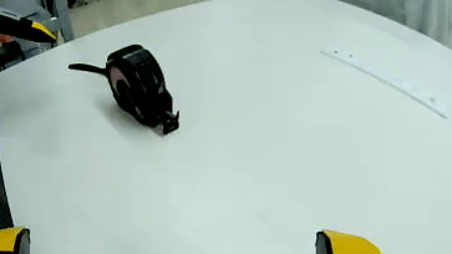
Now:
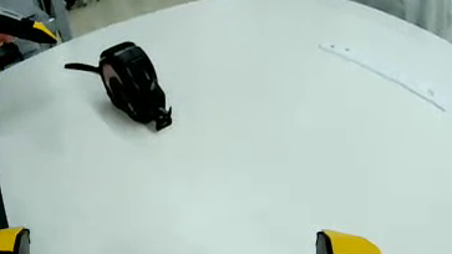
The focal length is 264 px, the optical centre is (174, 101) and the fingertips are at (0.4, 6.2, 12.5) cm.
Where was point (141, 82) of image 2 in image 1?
[149, 86]
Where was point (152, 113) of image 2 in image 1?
[159, 117]
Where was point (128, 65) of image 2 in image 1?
[137, 68]
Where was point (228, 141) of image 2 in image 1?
[234, 145]
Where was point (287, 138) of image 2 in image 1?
[291, 143]
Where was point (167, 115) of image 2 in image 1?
[174, 119]
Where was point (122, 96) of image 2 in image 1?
[129, 99]
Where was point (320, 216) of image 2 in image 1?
[320, 217]
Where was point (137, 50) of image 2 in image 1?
[145, 53]
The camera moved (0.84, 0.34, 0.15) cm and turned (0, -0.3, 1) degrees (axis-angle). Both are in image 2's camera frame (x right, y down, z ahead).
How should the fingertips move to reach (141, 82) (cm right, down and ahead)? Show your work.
Match in image 1: (149, 86)
Lens distortion: small
Corrected for the turn = (149, 86) rotated by (0, 0.3, -1) degrees = (150, 86)
Parallax in x = 150 - 141 = 9 px, too small to triangulate
Depth ≈ 30.4 cm
Right of the camera = (x - centre x) · depth / focal length = (141 - 174) · 30.4 / 264 = -3.8 cm
Down from the camera = (y - centre y) · depth / focal length = (82 - 101) · 30.4 / 264 = -2.2 cm
Offset = (right, down, depth) - fingertips = (-3.8, -2.2, 30.4) - (0.4, 6.2, 12.5) = (-4.2, -8.4, 17.9) cm
Is that point where the fingertips would close? no
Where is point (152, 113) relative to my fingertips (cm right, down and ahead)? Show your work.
Match in image 1: (159, 117)
Lens distortion: small
Corrected for the turn = (159, 117) rotated by (0, 0.3, -1) degrees = (161, 117)
Parallax in x = 161 - 152 = 9 px, too small to triangulate
Depth ≈ 31.4 cm
Right of the camera = (x - centre x) · depth / focal length = (152 - 174) · 31.4 / 264 = -2.6 cm
Down from the camera = (y - centre y) · depth / focal length = (113 - 101) · 31.4 / 264 = 1.4 cm
Offset = (right, down, depth) - fingertips = (-2.6, 1.4, 31.4) - (0.4, 6.2, 12.5) = (-3.0, -4.8, 18.9) cm
Is that point where the fingertips would close? no
